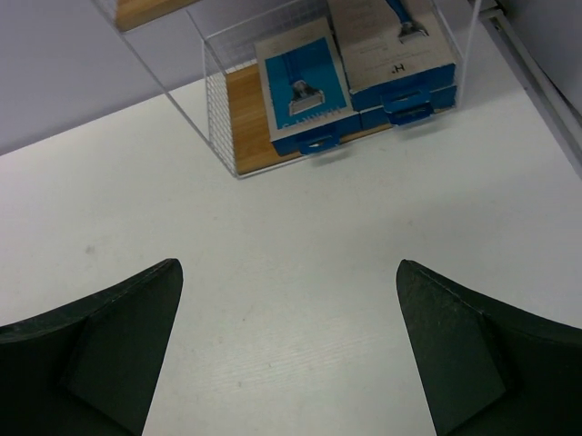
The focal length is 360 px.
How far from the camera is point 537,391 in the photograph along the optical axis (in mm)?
63

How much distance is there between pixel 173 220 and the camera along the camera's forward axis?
1.630 ft

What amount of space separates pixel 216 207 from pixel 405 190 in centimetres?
24.3

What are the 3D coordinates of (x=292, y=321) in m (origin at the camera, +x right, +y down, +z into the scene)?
(0.004, 0.115, 0.395)

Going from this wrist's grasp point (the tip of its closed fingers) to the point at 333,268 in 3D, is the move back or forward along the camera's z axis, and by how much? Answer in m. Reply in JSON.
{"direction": "forward", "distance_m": 0.257}

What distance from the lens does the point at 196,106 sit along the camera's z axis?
573 millimetres

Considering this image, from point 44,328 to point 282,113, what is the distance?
410 mm

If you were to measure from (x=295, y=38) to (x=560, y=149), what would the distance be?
0.358 m

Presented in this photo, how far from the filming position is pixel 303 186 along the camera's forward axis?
45.9 centimetres

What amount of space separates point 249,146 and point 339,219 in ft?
0.539

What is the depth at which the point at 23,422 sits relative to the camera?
0.217 ft

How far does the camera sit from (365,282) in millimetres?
390

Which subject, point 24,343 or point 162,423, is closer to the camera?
point 24,343

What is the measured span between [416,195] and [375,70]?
148 millimetres

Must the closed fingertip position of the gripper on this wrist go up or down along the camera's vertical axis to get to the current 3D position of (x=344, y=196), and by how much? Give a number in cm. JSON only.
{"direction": "up", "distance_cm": 4.3}

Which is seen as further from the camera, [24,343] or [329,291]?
[329,291]

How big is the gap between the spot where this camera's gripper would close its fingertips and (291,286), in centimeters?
26.9

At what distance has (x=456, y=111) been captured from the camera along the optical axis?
43.8 centimetres

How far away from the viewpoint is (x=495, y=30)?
478mm

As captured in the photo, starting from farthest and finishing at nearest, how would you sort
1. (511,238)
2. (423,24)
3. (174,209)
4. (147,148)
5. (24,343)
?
(147,148) > (174,209) > (423,24) > (511,238) > (24,343)

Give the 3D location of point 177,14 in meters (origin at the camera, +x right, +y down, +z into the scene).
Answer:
(-0.156, -0.284, 0.497)

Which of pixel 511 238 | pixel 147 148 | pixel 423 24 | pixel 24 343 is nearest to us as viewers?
pixel 24 343

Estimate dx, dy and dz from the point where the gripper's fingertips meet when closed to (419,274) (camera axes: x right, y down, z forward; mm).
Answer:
(47, 1, -28)

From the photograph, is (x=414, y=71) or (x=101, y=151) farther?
(x=101, y=151)

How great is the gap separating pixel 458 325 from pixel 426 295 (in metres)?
0.022

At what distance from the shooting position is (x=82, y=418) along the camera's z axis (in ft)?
0.266

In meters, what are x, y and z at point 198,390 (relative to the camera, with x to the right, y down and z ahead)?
(-0.100, 0.192, 0.394)
